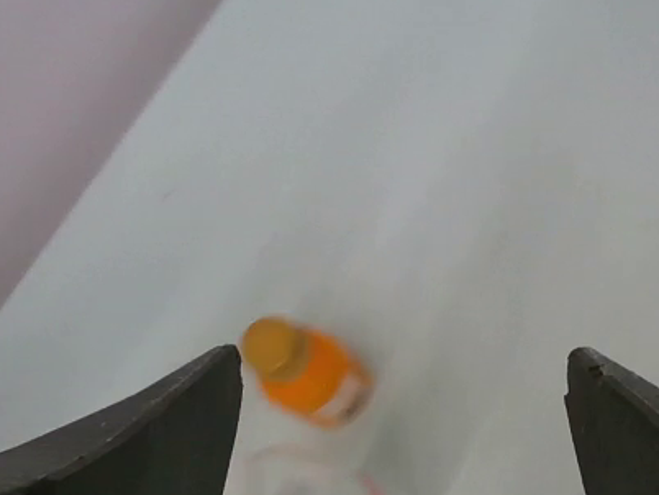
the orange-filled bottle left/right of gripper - Left
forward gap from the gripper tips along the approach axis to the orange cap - 5.7 inches
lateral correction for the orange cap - Left 3.2 inches
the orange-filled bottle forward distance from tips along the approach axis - 5.5 inches
